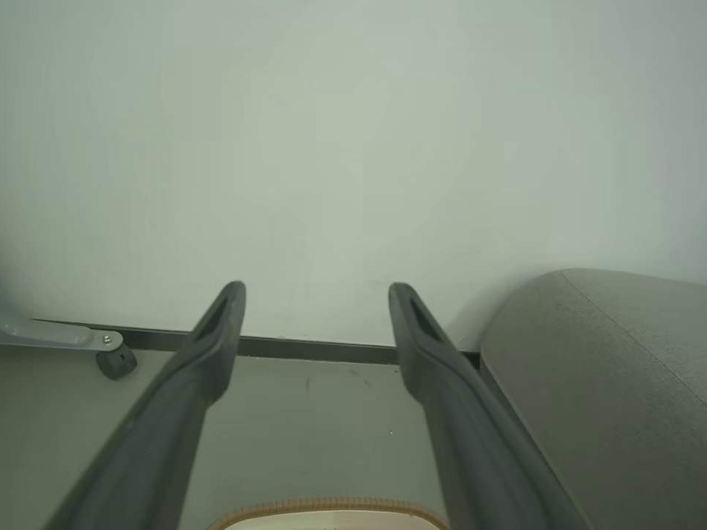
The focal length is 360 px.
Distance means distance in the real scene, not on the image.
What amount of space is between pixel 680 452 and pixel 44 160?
87.3 centimetres

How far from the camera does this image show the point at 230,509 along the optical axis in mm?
468

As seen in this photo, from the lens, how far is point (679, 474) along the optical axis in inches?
16.11

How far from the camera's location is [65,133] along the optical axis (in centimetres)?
43.1

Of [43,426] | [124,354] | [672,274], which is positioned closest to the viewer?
[43,426]

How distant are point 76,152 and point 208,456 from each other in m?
0.483

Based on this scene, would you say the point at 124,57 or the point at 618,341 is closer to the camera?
the point at 124,57

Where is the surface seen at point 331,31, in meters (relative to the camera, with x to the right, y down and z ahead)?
(-0.027, -0.283, 0.440)

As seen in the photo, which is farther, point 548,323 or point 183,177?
point 548,323

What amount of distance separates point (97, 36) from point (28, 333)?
0.463 metres

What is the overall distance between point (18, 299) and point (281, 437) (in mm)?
514

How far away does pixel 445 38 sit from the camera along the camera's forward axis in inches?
18.53

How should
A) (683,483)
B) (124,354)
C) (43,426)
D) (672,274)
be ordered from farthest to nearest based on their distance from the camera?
1. (672,274)
2. (124,354)
3. (43,426)
4. (683,483)

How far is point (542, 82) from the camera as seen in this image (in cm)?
52.6

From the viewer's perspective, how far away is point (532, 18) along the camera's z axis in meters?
0.477

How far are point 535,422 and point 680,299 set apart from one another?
30.1 centimetres

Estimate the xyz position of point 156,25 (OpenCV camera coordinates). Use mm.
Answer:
(-226, -278, 396)

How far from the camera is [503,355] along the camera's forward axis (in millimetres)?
680

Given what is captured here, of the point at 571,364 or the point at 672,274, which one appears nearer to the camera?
the point at 571,364

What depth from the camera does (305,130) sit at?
1.636 ft

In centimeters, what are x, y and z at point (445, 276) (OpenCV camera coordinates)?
(17.5, 2.4, 69.7)

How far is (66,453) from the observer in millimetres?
462

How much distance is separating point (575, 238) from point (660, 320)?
0.209m
